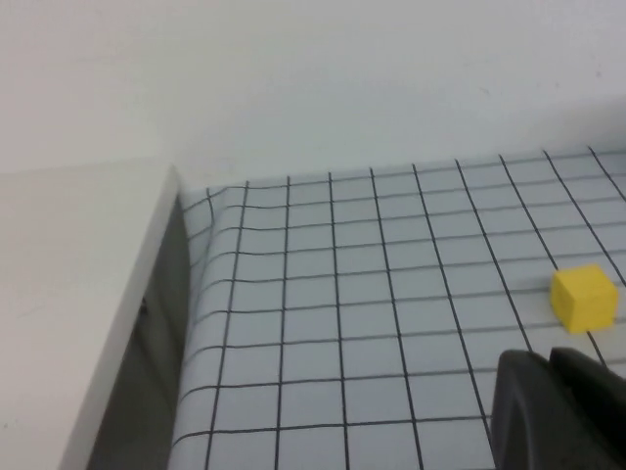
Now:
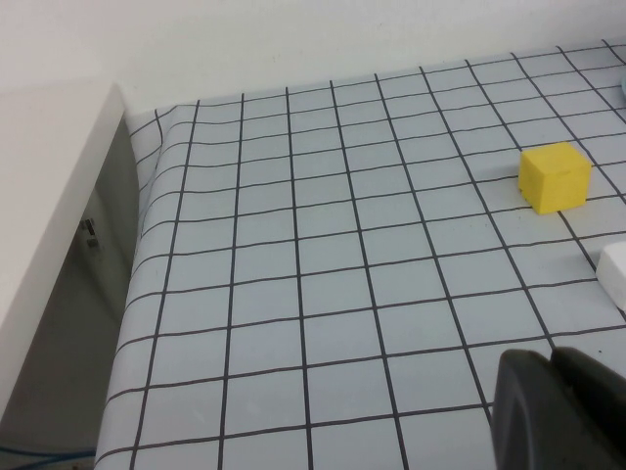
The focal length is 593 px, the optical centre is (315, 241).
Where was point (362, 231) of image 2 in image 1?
[401, 336]
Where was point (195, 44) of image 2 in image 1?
[248, 133]
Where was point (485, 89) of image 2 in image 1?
[518, 190]
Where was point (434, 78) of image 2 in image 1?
[470, 174]
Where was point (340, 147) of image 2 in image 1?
[380, 242]
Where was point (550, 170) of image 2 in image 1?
[580, 296]
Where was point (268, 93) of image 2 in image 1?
[312, 178]
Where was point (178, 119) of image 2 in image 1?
[229, 201]
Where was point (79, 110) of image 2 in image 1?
[139, 191]
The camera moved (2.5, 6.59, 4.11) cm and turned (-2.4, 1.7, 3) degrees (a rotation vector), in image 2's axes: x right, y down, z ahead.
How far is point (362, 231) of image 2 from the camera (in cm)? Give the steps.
Same point in image 1: (401, 336)
Lens distortion: small
Without the rotation = (401, 336) rotated by (2.4, -1.7, -3) degrees = (387, 306)
Disparity in y = 306 - 231 = 75 px
Pixels from centre = 306 - 241 = 65 px
Depth = (focal length × move down - pixels from centre × move ahead) / disparity = (593 × 6.59 - 65 × 4.11) / 75 = (3907.87 - 267.15) / 75 = 3640.72 / 75 = 48.5 cm
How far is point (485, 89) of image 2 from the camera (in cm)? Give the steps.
Same point in image 1: (518, 190)
Lens distortion: small
Without the rotation = (518, 190) rotated by (2.4, -1.7, -3) degrees = (496, 155)
Disparity in y = 155 - 89 = 66 px
Pixels from centre = 155 - 241 = -86 px
Depth = (focal length × move down - pixels from centre × move ahead) / disparity = (593 × 6.59 - (-86) × 4.11) / 66 = (3907.87 - (-353.46)) / 66 = 4261.33 / 66 = 64.6 cm
